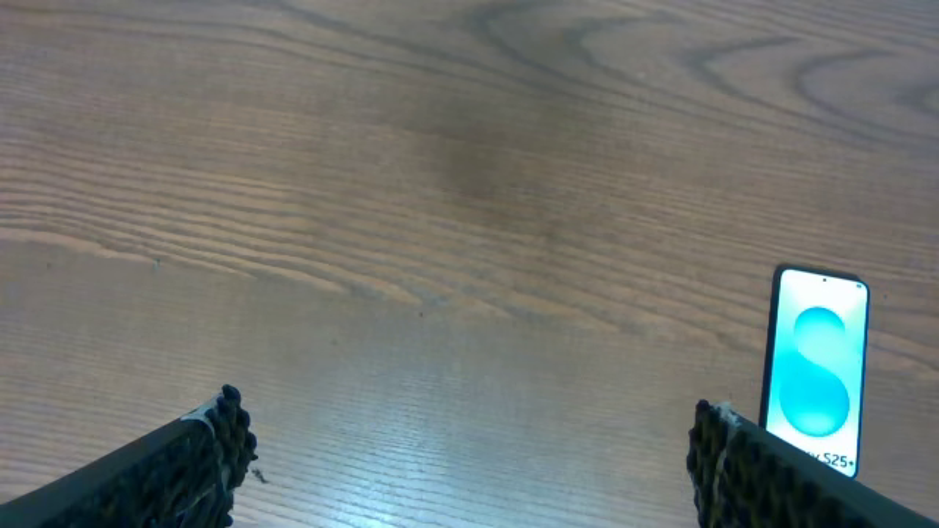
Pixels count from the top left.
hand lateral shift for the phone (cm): right by 27.6
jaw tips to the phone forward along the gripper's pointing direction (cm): 24.3
